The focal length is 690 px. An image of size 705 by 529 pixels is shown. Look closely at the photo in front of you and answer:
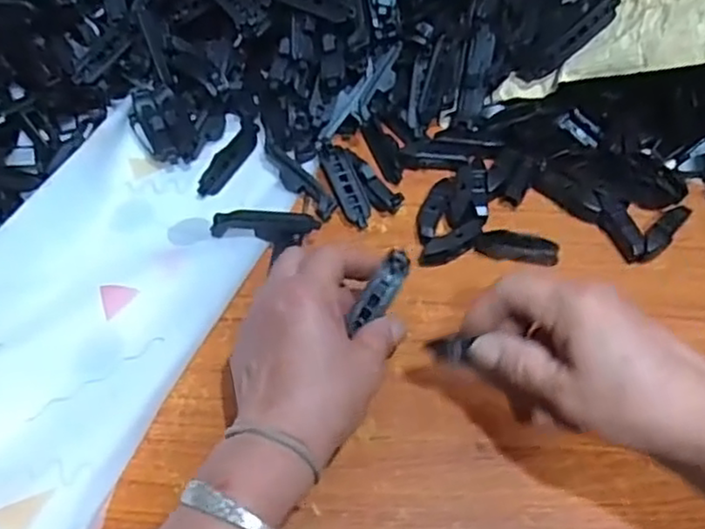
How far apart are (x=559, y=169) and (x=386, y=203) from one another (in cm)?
13.1

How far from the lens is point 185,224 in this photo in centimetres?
48.7

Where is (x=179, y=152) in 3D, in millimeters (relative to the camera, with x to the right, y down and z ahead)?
(-127, -82, 513)

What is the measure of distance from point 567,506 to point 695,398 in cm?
10.5

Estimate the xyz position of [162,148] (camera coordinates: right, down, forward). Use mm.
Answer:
(-141, -86, 517)

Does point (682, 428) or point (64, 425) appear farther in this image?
point (64, 425)

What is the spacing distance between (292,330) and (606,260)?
0.23 meters

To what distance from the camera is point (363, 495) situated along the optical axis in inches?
14.97

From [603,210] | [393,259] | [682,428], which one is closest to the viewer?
[682,428]

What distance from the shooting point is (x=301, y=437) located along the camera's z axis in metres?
0.32

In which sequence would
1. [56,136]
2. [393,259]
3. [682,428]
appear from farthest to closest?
[56,136], [393,259], [682,428]

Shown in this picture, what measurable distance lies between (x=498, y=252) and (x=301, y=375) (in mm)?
189

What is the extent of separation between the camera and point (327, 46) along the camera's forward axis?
50.2 centimetres

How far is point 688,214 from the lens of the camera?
0.48m

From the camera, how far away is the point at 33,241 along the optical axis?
46.1cm

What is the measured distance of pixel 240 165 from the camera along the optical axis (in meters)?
0.52

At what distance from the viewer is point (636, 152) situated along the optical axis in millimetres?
501

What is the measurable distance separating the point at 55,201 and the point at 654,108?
431 millimetres

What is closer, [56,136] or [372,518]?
[372,518]

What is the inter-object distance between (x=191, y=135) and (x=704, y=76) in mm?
365

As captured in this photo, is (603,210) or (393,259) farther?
(603,210)

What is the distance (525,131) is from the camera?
0.51 meters

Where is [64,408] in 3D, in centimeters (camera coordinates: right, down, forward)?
(-16.7, 8.4, 39.5)
